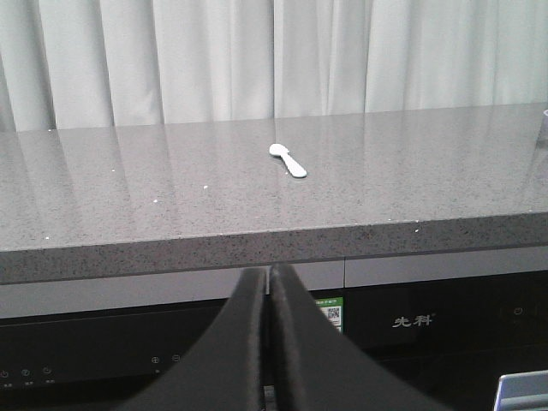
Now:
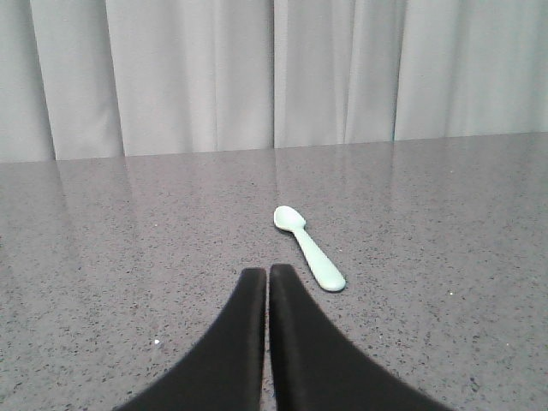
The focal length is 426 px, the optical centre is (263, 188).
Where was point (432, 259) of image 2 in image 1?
[361, 166]
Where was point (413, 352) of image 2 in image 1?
[335, 195]
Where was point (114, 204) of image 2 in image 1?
[164, 147]
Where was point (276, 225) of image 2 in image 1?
[270, 153]
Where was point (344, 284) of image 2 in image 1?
[306, 174]
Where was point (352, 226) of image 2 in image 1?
[318, 155]
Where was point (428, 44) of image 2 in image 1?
[388, 39]
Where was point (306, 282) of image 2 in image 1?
[285, 175]
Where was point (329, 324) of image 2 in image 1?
on the gripper
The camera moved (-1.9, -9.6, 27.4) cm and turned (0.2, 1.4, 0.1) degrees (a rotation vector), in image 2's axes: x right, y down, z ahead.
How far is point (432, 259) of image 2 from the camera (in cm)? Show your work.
In image 1: (361, 166)
Lens distortion: small
Without the rotation = (361, 166) rotated by (-0.2, -1.4, -0.1) degrees = (350, 167)
Disparity in y = 167 − 259 = -92 px
Pixels from centre = 167 − 188 = -21 px
Depth = (focal length × move down − pixels from centre × move ahead) ÷ disparity = (426 × (-9.6) − (-21) × 27.4) ÷ (-92) = (-4089.6 − (-575.4)) ÷ (-92) = -3514.2 ÷ (-92) = 38.2 cm
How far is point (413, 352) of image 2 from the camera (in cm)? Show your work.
In image 1: (335, 195)
Lens distortion: small
Without the rotation = (335, 195) rotated by (-0.2, -1.4, -0.1) degrees = (324, 196)
Disparity in y = 196 − 352 = -156 px
Pixels from centre = 196 − 188 = 8 px
Depth = (focal length × move down − pixels from centre × move ahead) ÷ disparity = (426 × (-9.6) − 8 × 27.4) ÷ (-156) = (-4089.6 − 219.2) ÷ (-156) = -4308.8 ÷ (-156) = 27.6 cm
